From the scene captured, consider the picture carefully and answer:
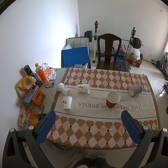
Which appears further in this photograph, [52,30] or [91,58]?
[91,58]

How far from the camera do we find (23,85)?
1.599 feet

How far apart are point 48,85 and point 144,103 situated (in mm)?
884

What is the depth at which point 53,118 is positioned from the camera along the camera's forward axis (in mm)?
104

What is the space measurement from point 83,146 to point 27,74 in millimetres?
677

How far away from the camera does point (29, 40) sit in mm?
501

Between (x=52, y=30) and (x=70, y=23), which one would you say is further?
(x=70, y=23)

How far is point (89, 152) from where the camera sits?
79.7 centimetres

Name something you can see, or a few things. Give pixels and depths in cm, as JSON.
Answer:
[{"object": "table", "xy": [87, 130], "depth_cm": 44.0}, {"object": "red paper cup", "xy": [112, 99], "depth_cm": 49.1}, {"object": "grey ribbed cup", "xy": [135, 89], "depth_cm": 51.9}, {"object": "dark wooden chair", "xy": [108, 51], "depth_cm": 128.9}]

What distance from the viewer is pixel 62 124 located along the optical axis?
474mm

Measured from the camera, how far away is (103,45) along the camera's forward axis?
223.5cm

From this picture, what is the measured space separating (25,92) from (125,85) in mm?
864

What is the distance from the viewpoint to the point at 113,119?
0.47 metres

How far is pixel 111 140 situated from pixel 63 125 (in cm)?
32.9

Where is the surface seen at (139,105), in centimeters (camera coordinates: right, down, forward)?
(44.3, 16.9, 50.9)

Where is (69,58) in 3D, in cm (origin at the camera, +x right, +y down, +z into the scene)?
(-24.9, -43.5, 127.7)

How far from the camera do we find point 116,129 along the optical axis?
42.3cm

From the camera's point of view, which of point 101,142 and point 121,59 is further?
point 121,59
